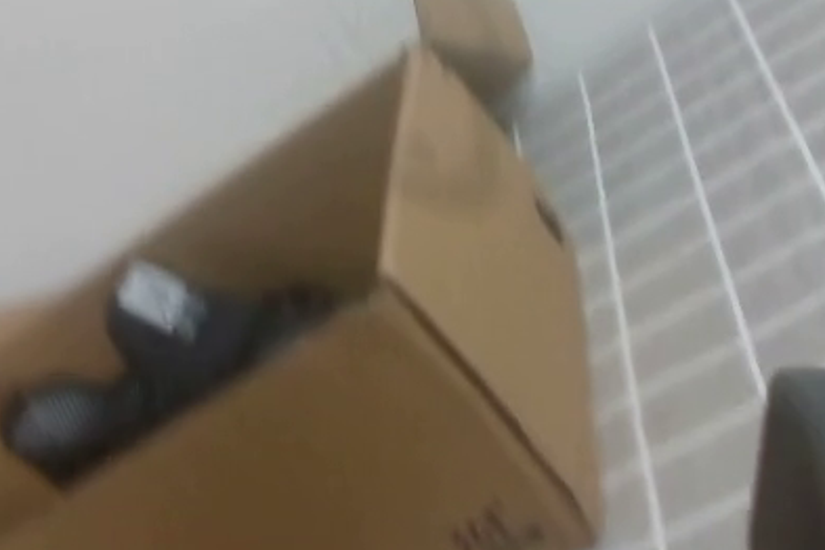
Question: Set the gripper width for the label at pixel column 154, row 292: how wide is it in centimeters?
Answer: 2.7 cm.

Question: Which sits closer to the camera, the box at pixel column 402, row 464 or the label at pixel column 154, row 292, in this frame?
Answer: The box.

